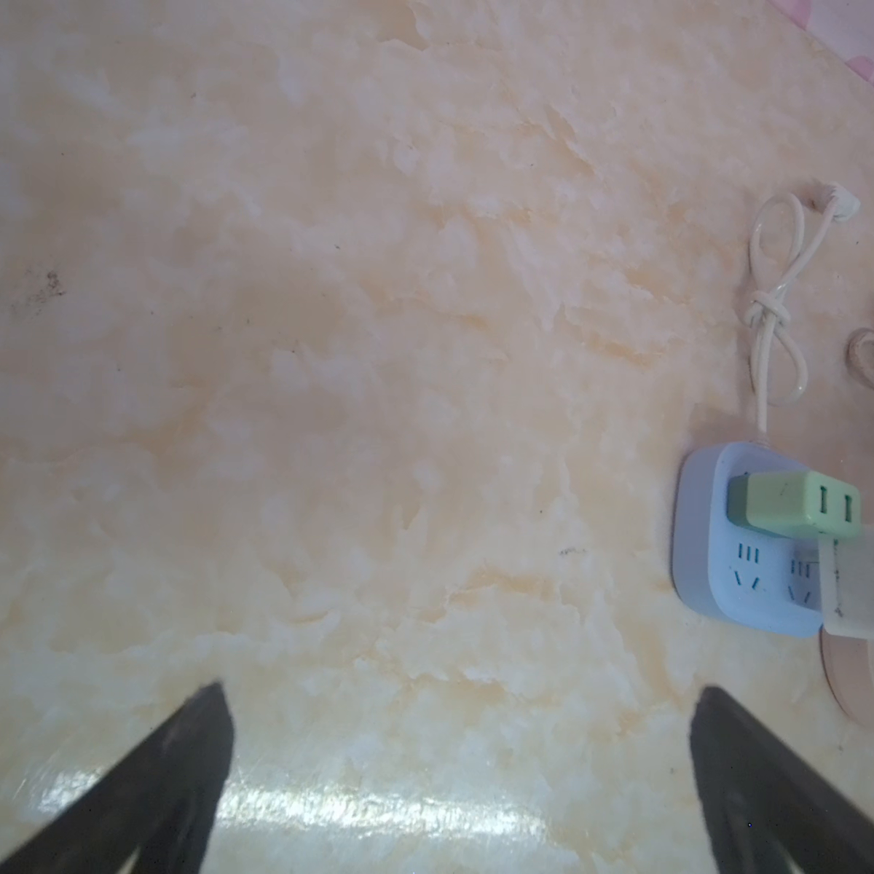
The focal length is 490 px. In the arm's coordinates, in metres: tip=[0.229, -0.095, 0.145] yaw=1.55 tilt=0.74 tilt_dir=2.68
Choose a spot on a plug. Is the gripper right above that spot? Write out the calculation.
Plug: pixel (865, 591)
Spot straight below the gripper: (337, 615)
Gap right in the image ≈ 0.252 m
Gap up in the image ≈ 0.007 m
Image right, in the arm's axes = (cos(yaw), sin(yaw)) = (cos(1.55), sin(1.55)) = (0.021, 1.000)
Image up, in the arm's axes = (-sin(yaw), cos(yaw)) = (-1.000, 0.021)
Move = gap right · image right + gap up · image up = 0.252 · (0.021, 1.000) + 0.007 · (-1.000, 0.021) = (-0.002, 0.252) m
New position = tip + move = (0.229, -0.095) + (-0.002, 0.252) = (0.227, 0.157) m
Distance to move = √((-0.002)² + 0.252²) = 0.252 m
Lined up (within 0.02 m)? 0.252 ≥ 0.02, so no
